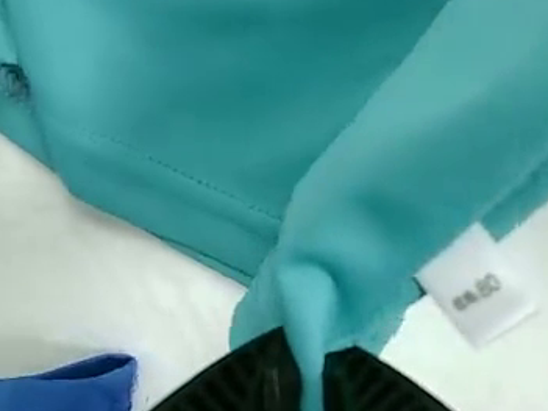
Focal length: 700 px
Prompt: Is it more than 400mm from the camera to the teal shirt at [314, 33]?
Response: No.

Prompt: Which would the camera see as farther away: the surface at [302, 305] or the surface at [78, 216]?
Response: surface at [78, 216]

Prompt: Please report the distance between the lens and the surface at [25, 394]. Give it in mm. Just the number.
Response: 203

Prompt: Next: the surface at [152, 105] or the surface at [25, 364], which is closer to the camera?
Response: surface at [152, 105]

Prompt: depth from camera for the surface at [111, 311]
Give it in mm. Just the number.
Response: 221

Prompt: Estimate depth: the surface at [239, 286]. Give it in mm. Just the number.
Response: 211

